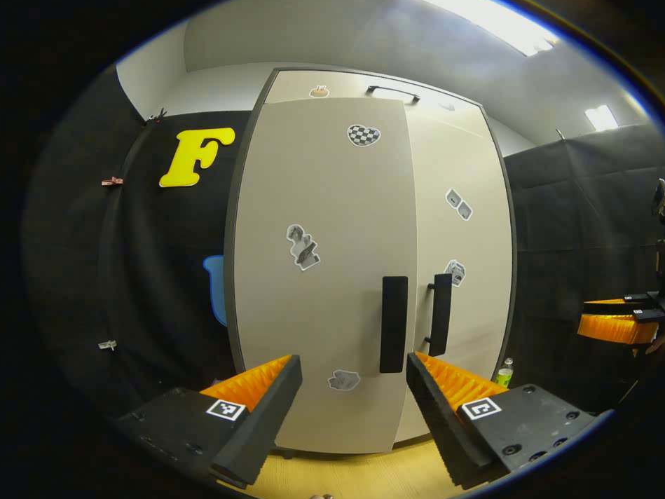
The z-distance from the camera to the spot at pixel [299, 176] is 11.9 in.
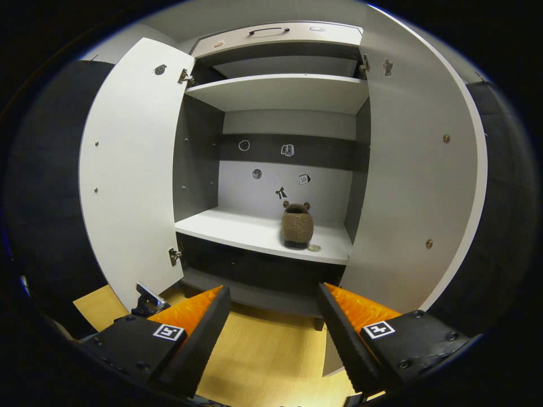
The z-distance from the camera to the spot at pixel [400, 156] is 6.9 in.
